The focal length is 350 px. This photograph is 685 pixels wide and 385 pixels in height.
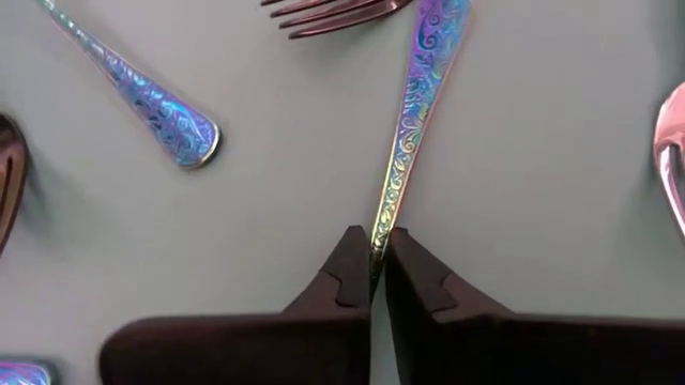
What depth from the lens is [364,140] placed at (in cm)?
10.5

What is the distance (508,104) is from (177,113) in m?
0.10

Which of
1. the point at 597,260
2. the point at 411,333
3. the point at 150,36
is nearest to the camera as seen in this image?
the point at 411,333

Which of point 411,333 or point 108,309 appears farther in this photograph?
point 108,309

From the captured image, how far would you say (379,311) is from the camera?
0.319 feet

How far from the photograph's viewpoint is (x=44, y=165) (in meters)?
0.11

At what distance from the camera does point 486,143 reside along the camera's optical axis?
10.2cm

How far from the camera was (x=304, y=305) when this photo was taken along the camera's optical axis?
2.42 inches

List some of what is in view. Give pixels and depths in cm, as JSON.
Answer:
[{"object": "iridescent fork", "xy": [412, 135], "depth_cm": 10.4}]

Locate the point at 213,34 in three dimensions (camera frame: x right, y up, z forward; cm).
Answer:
(-4.3, 5.2, 11.5)

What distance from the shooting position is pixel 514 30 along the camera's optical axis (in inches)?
4.19

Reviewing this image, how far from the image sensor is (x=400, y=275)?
0.259 ft

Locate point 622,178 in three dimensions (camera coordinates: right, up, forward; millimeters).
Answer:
(79, 3, 97)

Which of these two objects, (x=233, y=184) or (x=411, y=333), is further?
(x=233, y=184)

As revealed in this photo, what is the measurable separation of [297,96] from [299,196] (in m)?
0.03

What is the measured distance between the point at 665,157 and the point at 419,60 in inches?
2.94

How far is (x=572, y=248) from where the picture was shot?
95 millimetres
